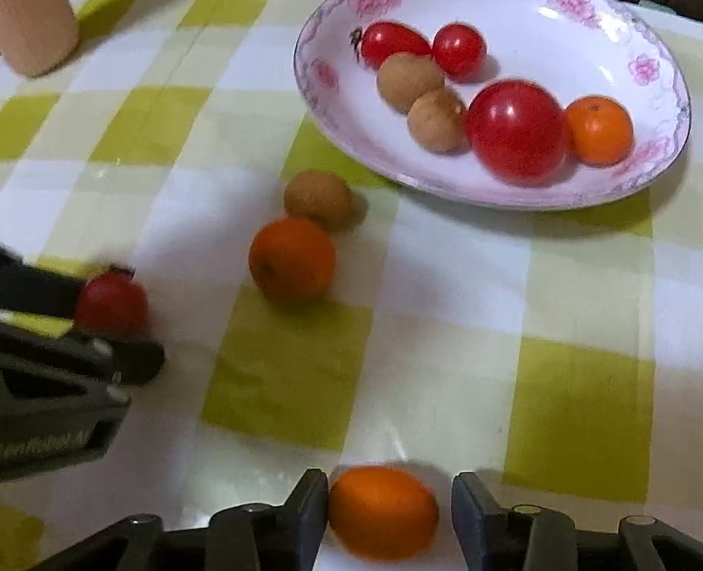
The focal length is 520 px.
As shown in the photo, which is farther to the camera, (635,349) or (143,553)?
(635,349)

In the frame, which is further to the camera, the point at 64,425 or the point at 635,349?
the point at 635,349

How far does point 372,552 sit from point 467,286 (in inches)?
4.44

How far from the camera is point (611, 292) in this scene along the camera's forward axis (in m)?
0.196

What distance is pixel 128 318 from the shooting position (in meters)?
0.184

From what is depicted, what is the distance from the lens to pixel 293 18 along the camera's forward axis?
0.293 meters

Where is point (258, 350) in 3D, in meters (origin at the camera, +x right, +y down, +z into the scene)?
(-0.036, 0.024, 0.199)

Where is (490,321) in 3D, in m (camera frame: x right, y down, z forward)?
(0.053, 0.013, 0.195)

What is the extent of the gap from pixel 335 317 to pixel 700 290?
158 mm

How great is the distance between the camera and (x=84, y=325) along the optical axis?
0.595 ft

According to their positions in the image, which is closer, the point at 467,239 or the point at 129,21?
the point at 467,239

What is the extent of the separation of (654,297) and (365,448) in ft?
0.440

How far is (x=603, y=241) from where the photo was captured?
206mm

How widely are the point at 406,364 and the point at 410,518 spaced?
73mm

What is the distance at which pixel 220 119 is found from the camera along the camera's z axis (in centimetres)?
25.7

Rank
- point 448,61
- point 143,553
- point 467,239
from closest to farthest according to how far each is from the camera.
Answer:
point 143,553 → point 467,239 → point 448,61

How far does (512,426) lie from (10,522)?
0.210 meters

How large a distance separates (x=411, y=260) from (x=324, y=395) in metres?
0.064

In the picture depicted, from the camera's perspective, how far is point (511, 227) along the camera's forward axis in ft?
0.698

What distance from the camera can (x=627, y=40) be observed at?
0.229 metres

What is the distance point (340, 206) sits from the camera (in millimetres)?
207

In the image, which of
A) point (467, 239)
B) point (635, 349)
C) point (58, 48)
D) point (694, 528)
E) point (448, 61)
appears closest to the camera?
point (694, 528)

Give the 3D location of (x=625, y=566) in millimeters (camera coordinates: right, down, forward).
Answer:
(46, 46, 69)
